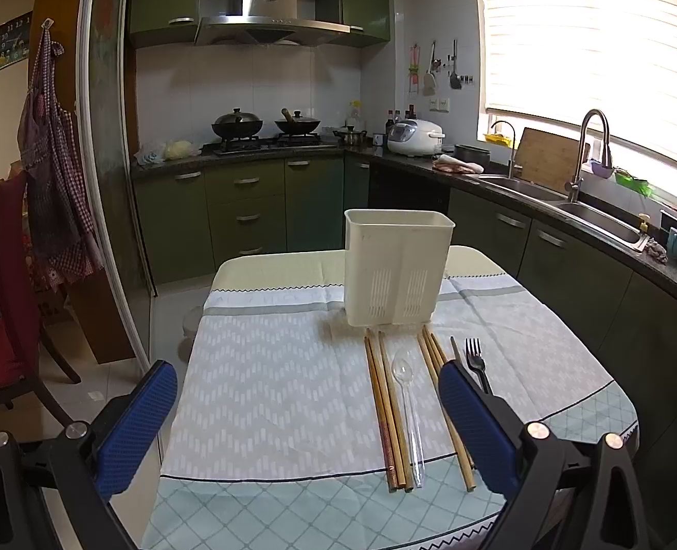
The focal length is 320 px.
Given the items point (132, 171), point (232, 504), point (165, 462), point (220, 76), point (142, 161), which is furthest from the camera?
point (220, 76)

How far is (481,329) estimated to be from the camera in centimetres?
46.3

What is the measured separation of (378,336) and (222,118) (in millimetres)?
1789

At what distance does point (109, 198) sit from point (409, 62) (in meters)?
2.067

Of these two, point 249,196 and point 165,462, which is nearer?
point 165,462

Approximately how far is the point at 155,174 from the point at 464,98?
1834 mm

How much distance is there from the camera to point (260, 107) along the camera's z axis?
2.016 meters

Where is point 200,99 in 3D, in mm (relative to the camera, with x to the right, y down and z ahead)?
(-916, -1217, 1787)

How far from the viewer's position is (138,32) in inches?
43.28

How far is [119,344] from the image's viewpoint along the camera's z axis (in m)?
1.193

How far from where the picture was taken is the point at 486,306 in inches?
20.44

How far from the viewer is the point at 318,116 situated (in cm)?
224.7

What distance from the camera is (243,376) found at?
36.2 centimetres

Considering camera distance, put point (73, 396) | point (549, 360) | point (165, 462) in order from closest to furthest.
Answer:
point (165, 462)
point (549, 360)
point (73, 396)

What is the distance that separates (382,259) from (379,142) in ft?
6.500

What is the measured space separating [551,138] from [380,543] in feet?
5.565

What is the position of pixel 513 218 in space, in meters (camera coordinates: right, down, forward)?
(0.624, -0.196, 0.991)

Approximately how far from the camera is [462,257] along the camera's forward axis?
698mm

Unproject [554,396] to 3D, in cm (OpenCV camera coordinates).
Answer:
(29.7, 16.1, 33.2)

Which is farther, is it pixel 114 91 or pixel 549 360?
pixel 114 91

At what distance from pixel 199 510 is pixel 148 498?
34.08 inches

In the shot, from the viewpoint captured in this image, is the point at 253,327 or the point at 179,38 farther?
the point at 179,38

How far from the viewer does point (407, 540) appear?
0.195m
